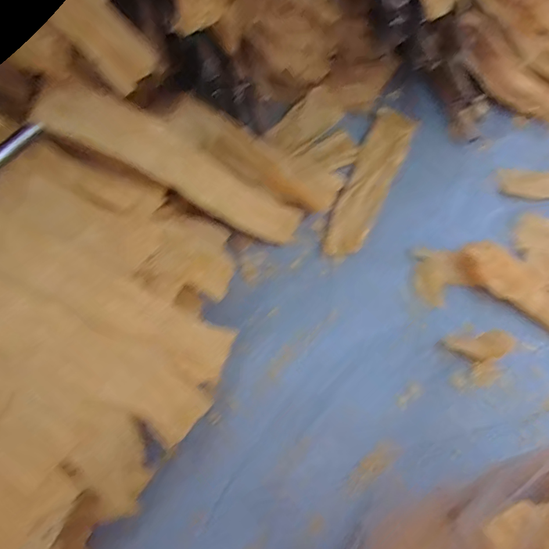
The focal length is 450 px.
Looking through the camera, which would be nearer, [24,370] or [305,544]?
[24,370]

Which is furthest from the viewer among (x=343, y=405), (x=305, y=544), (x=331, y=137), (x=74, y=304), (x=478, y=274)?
(x=331, y=137)

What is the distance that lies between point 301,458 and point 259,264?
287 millimetres

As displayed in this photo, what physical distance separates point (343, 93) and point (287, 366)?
0.552m

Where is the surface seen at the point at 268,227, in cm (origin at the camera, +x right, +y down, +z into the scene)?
(-1.0, -7.4, 69.8)

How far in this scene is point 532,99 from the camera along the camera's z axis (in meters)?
0.847

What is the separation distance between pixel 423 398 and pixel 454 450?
74 mm

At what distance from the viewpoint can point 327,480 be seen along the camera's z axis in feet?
1.874

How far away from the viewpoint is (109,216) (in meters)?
0.504

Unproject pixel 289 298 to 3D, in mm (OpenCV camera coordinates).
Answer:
(23, 36, 683)

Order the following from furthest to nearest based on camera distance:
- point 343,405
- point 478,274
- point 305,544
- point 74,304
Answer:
point 478,274 > point 343,405 > point 305,544 > point 74,304

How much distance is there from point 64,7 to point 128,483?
0.480 metres

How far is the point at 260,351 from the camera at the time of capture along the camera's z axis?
64.2cm

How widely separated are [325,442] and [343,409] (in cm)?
5.0

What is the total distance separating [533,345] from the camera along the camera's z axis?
64.4cm

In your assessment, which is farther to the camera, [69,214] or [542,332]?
[542,332]

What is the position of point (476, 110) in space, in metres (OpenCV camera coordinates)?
(0.372, -0.302, 0.824)

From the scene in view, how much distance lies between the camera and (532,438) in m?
0.591

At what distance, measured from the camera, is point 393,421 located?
1.977 feet

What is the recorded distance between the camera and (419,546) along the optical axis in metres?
0.331

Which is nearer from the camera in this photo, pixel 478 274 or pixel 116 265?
pixel 116 265

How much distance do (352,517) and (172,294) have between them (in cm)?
34.9

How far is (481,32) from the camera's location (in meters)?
0.758
